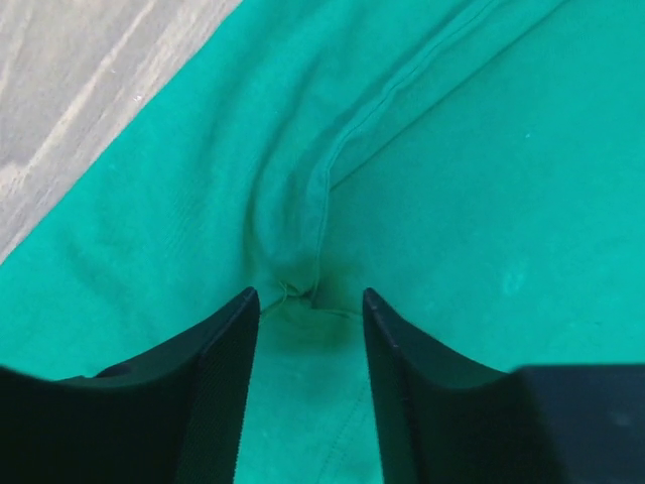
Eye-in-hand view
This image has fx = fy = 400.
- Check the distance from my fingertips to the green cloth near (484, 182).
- Approx. 86 mm
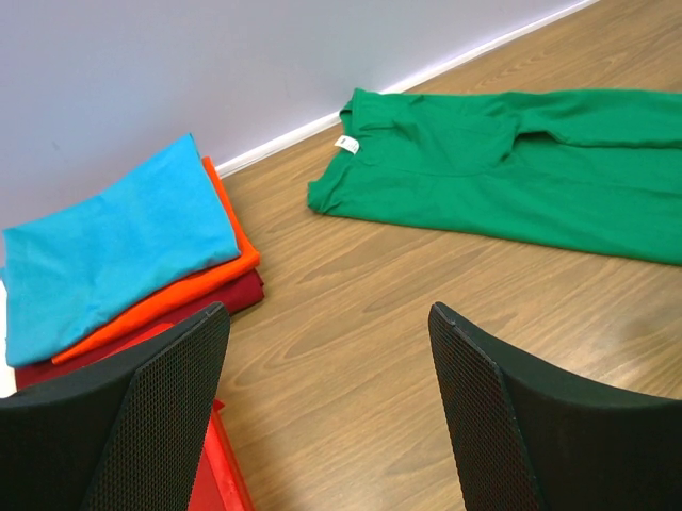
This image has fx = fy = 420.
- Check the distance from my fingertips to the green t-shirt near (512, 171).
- Approx. 422 mm
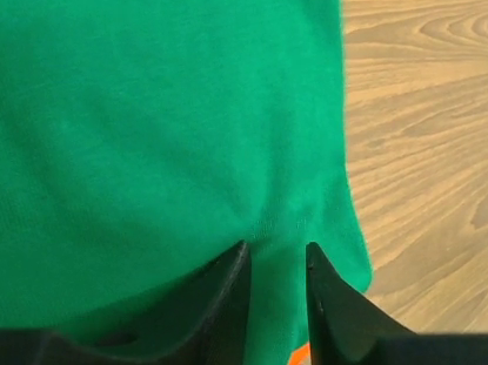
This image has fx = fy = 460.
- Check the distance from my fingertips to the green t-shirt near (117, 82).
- Approx. 69 mm
